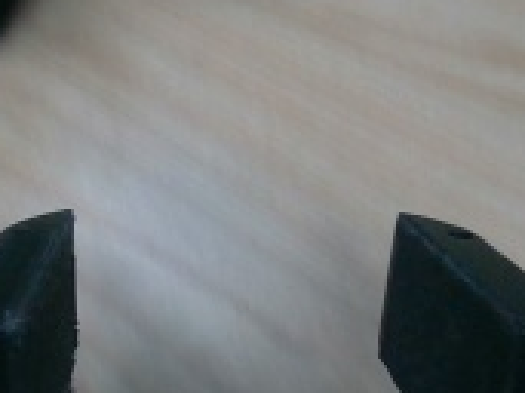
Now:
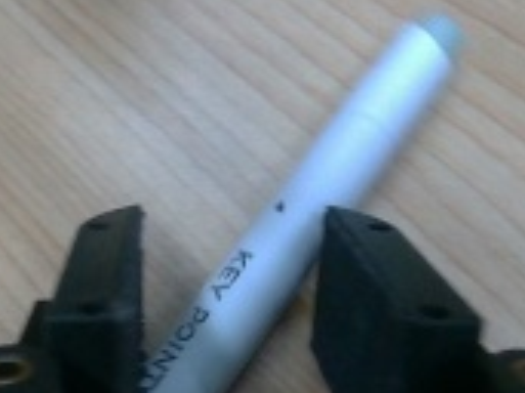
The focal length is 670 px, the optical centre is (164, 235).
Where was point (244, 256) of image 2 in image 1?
moved
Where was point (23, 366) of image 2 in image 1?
on the gripper
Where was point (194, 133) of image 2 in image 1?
out of view
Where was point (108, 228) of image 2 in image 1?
on the gripper
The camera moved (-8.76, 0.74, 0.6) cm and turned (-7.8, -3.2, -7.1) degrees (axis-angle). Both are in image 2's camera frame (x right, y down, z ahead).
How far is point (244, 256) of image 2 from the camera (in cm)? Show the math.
Match in image 1: it moved, so can't triangulate
Depth by eye ~ 10.6 cm
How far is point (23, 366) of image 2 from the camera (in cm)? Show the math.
Match in image 1: it moves with the camera, so can't triangulate
Depth by eye ~ 6.9 cm
